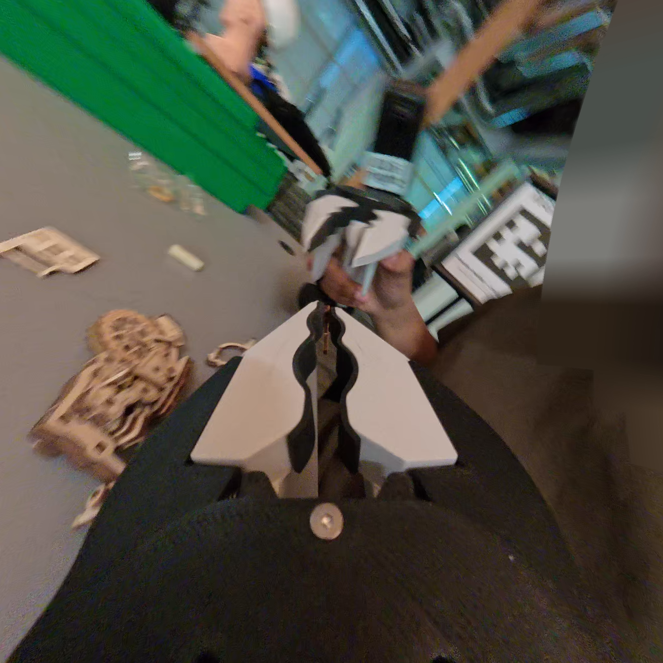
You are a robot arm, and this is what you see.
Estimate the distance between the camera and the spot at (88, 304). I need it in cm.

~15.6cm.

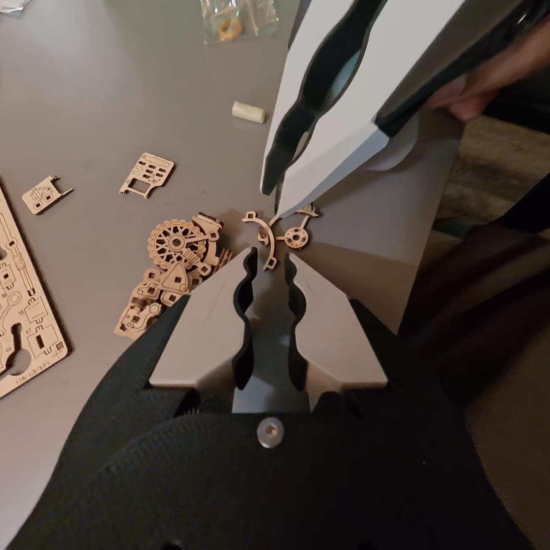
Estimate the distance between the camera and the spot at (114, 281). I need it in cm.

~16.0cm.

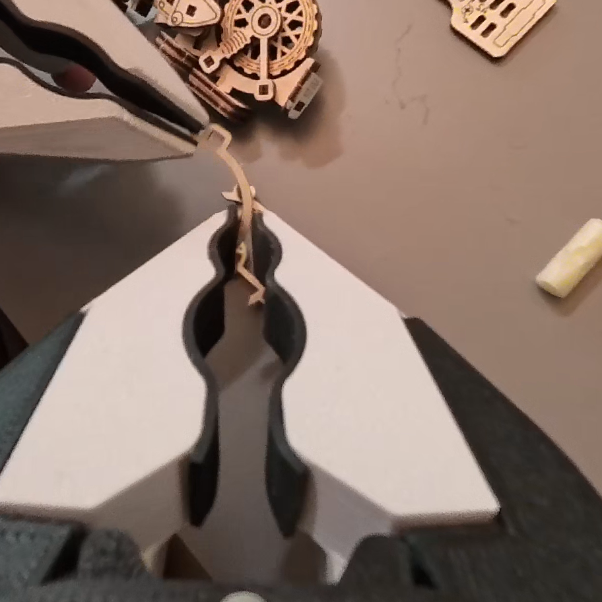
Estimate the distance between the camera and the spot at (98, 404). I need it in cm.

~7.6cm.

